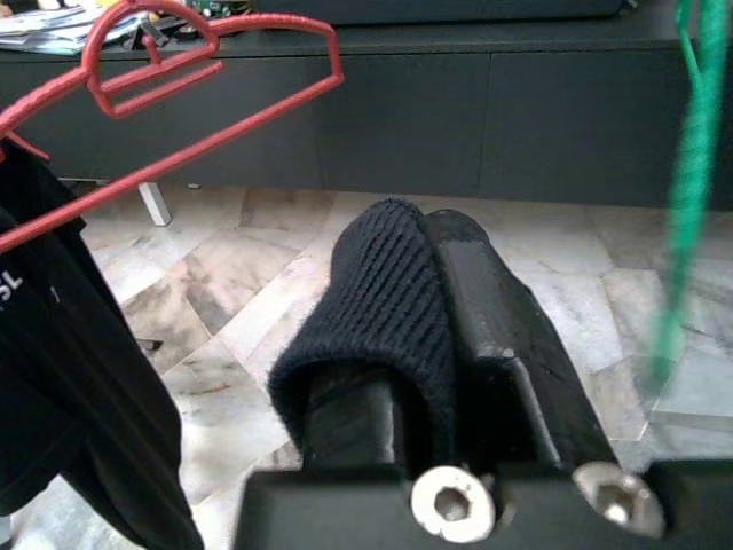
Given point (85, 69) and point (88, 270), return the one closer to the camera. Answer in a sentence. Checking point (85, 69) against point (88, 270), the one with less depth is point (85, 69).
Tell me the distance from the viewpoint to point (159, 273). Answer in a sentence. By my estimate, point (159, 273) is 1270 mm from the camera.
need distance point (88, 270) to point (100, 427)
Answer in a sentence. Between point (88, 270) and point (100, 427), the distance is 246 mm.
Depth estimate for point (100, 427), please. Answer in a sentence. The estimated depth of point (100, 427) from the camera is 480 mm.
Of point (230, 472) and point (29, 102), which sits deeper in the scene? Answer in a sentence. Of point (230, 472) and point (29, 102), the camera is farther from point (230, 472).
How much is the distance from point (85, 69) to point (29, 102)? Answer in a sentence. The distance separating point (85, 69) and point (29, 102) is roughly 38 mm.
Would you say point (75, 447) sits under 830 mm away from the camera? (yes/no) yes
